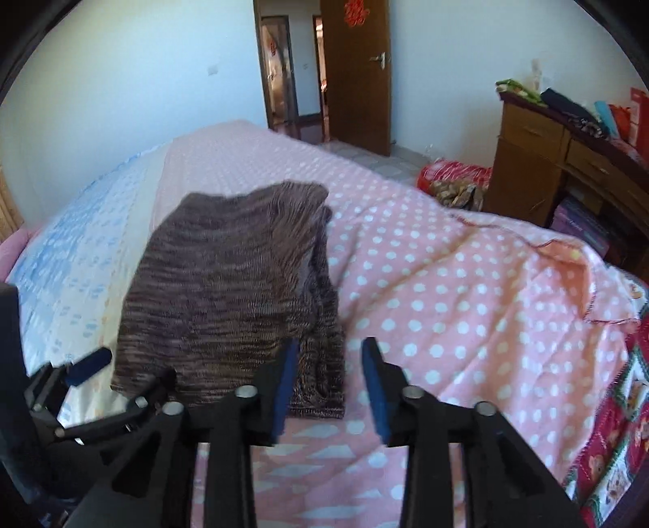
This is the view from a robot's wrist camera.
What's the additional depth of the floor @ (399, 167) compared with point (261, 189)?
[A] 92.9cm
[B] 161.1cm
B
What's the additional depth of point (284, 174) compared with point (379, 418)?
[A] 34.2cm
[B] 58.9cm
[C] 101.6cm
A
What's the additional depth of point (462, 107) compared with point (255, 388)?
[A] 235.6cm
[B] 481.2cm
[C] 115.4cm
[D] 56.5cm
C
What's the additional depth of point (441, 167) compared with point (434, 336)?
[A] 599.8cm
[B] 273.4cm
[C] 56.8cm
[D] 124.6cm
D
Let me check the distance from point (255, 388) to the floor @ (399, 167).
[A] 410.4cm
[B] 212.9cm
B
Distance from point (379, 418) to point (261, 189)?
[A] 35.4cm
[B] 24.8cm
B
